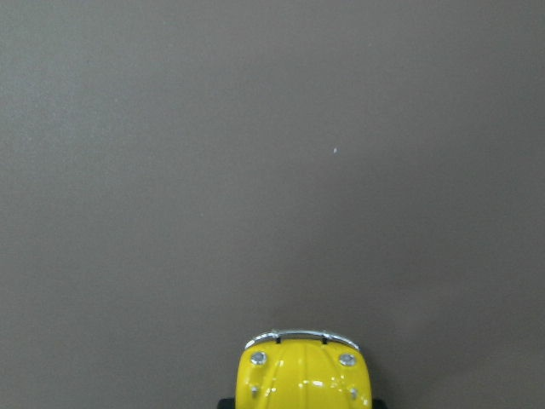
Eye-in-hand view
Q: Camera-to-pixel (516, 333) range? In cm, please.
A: 16.4 cm
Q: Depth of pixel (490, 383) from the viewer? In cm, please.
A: 16.2 cm
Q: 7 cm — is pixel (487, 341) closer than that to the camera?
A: nope
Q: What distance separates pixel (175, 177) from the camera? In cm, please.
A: 17.9 cm
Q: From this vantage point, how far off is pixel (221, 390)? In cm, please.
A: 16.5 cm
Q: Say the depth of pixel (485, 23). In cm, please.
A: 18.6 cm
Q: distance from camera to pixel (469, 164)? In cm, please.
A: 17.6 cm
